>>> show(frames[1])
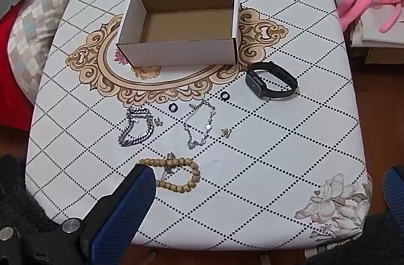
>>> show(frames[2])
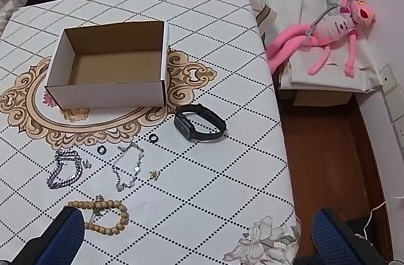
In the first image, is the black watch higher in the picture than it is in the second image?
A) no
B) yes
B)
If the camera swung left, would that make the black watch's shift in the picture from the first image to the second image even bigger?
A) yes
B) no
B)
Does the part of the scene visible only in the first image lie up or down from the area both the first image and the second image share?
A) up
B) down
B)
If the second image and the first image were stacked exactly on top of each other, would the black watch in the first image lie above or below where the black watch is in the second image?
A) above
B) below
A)
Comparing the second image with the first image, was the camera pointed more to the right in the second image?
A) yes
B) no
A)
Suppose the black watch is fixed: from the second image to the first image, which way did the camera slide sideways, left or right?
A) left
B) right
A)
